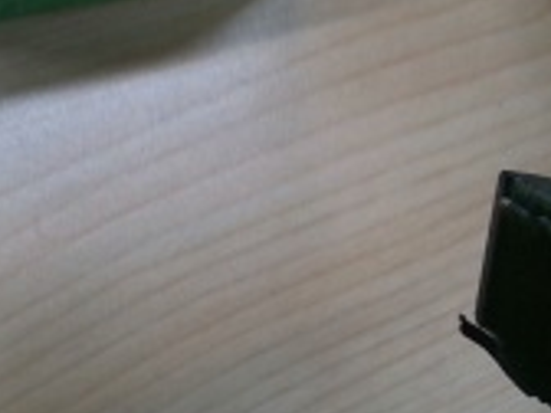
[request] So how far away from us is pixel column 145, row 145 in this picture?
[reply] 156 mm.
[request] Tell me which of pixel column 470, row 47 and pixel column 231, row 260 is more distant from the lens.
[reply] Pixel column 470, row 47.
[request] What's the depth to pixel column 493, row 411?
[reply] 179 mm.
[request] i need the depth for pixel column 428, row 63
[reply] 185 mm.
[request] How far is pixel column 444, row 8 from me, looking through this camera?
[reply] 189 mm.
